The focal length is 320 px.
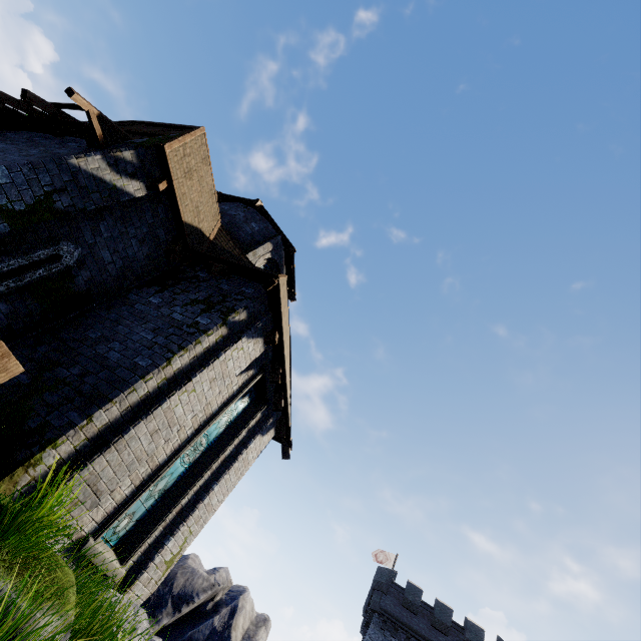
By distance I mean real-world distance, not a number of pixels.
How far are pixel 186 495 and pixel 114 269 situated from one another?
567cm

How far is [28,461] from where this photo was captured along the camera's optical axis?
14.5 ft

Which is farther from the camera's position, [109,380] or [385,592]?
[385,592]

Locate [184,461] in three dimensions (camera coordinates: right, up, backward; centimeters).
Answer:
(-327, -339, -771)

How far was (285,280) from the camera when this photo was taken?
37.4 ft

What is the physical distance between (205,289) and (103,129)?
12.8ft

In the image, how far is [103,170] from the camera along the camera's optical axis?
6613mm

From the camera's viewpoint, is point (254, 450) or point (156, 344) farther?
point (254, 450)

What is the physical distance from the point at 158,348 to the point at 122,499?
2947 millimetres

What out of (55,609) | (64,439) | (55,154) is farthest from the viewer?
(55,154)

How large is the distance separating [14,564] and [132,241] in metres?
6.57

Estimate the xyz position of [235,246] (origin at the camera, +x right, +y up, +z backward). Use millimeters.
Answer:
(-3204, 2787, -12133)

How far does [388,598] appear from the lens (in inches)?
1102

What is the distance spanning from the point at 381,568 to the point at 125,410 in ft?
110

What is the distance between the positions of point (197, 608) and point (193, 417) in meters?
6.14

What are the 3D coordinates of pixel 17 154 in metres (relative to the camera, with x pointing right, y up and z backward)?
(-5.76, 3.15, -6.09)

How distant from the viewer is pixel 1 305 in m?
6.02

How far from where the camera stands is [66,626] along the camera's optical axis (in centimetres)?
283

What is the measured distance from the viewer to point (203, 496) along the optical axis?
8.31 meters

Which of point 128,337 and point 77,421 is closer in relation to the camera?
point 77,421

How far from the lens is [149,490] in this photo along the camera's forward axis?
696cm

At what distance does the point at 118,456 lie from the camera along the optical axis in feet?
18.0

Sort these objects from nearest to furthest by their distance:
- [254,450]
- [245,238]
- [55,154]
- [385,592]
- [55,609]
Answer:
[55,609], [55,154], [254,450], [245,238], [385,592]
